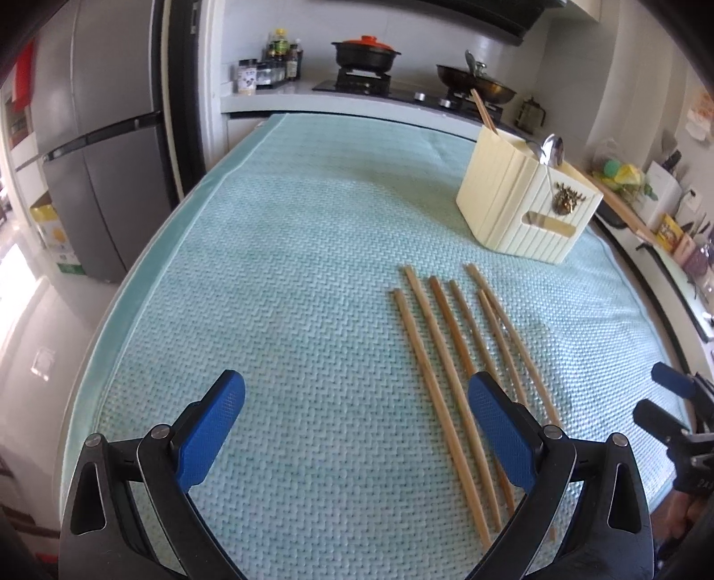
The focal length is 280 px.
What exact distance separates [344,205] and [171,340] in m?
0.234

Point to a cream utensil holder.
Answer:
(527, 201)

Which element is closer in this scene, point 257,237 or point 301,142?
point 257,237

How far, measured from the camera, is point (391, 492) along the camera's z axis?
0.127 metres

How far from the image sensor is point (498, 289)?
0.254m

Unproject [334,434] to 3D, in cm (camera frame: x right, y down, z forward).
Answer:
(-1.2, 8.2, 14.8)

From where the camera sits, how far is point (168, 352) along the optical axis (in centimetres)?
16.2

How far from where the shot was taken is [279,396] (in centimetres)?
15.9

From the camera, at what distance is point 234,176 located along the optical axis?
0.335 metres

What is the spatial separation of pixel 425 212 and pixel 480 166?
0.095 metres

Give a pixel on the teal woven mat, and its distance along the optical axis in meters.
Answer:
(290, 268), 0.232 meters

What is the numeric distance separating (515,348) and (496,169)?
0.632ft

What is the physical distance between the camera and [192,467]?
0.060m

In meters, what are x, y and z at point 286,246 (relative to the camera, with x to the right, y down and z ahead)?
(-0.064, -0.046, 0.250)

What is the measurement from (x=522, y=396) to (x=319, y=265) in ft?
0.662

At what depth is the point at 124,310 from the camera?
0.575ft

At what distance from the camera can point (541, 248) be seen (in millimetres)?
285

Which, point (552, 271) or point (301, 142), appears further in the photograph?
point (301, 142)

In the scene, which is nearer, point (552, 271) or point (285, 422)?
point (285, 422)
